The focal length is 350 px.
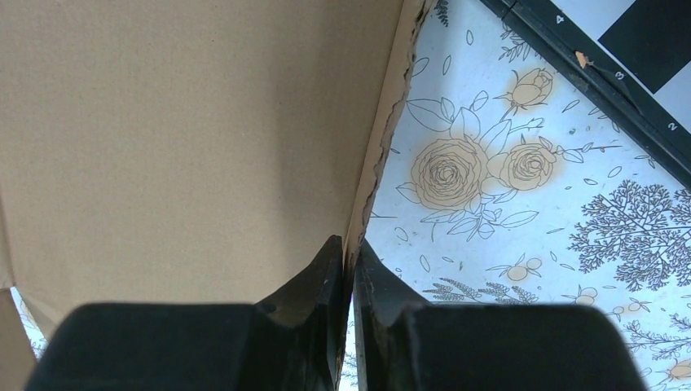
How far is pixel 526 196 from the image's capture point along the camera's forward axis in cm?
19.0

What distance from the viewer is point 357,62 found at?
152 millimetres

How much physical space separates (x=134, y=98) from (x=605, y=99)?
21.1 cm

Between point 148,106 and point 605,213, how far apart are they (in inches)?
9.54

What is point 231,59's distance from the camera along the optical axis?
0.508 ft

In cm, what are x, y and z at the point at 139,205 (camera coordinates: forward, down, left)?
(19.0, 0.3, 11.3)

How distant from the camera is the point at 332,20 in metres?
0.15

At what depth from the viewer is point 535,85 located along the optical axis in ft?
0.55

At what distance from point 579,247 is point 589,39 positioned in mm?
115

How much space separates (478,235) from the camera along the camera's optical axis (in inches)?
7.93

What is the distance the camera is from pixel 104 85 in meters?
0.17

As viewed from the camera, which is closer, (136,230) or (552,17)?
(552,17)

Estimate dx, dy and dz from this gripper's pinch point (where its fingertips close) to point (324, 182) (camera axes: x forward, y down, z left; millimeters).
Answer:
(26, -27, 11)

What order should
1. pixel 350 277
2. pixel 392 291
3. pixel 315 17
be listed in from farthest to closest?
1. pixel 315 17
2. pixel 350 277
3. pixel 392 291

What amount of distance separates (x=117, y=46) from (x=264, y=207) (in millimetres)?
98

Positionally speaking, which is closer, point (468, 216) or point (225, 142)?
point (225, 142)

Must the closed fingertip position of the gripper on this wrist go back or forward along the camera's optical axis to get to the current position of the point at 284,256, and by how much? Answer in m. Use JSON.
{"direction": "forward", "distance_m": 0.045}

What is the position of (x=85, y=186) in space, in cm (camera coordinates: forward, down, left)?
(18.9, -0.7, 14.3)

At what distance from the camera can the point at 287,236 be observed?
0.621ft

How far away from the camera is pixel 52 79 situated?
0.17 meters

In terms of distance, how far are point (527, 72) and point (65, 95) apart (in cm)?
22.2

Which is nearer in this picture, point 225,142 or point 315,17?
point 315,17

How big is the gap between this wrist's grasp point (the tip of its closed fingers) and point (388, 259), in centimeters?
6.9

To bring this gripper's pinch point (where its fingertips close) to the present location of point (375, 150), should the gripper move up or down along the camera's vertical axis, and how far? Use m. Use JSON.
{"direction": "up", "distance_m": 0.041}

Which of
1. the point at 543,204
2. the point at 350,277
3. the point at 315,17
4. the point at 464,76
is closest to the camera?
the point at 350,277

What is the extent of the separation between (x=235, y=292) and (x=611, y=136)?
21.9 centimetres

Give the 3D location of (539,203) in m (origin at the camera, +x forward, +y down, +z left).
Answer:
(0.191, 0.002, -0.104)
